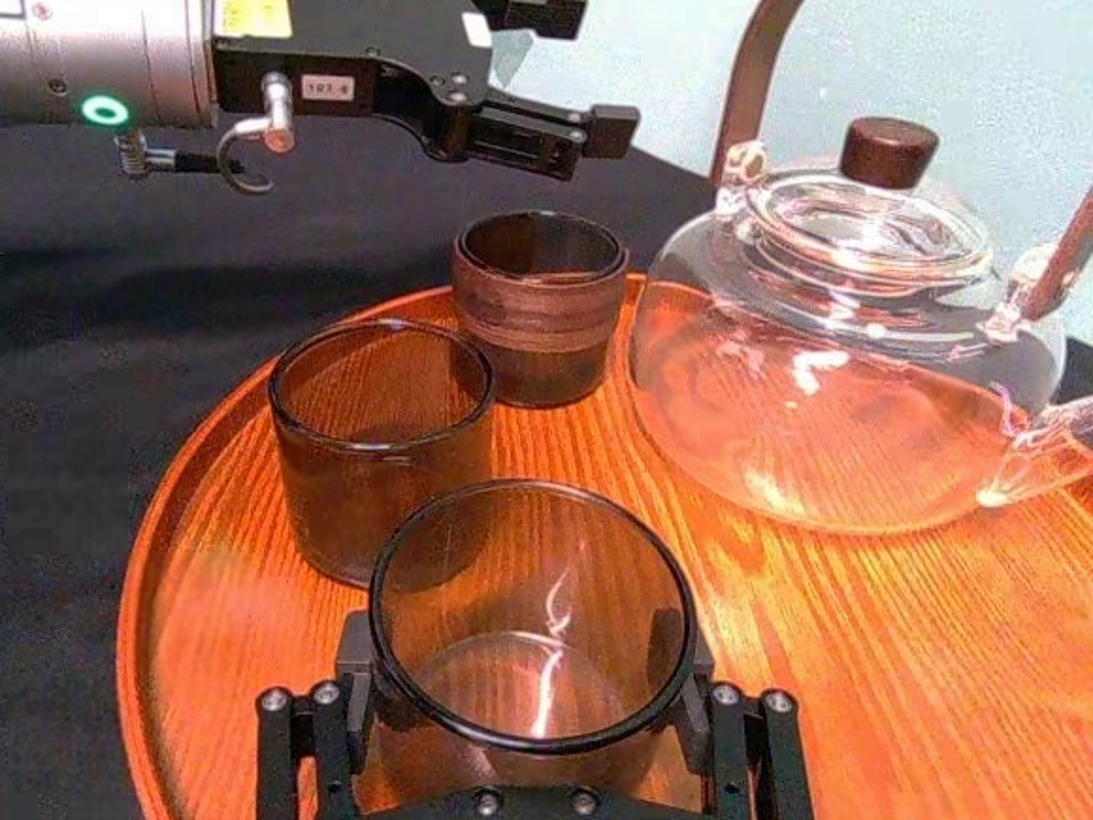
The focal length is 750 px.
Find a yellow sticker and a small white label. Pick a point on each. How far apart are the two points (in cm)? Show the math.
Yellow sticker: pixel (255, 12), depth ≈ 26.2 cm
Small white label: pixel (325, 85), depth ≈ 26.7 cm
Offset across the image ≈ 3.4 cm
Depth offset = 26.7 - 26.2 = 0.5 cm
Straight-line distance = √(offset across the image² + depth offset²) = √(3.4² + 0.5²) = 3.4 cm
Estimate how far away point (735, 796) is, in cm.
14.0
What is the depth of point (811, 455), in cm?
23.8
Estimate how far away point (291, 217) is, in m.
0.466
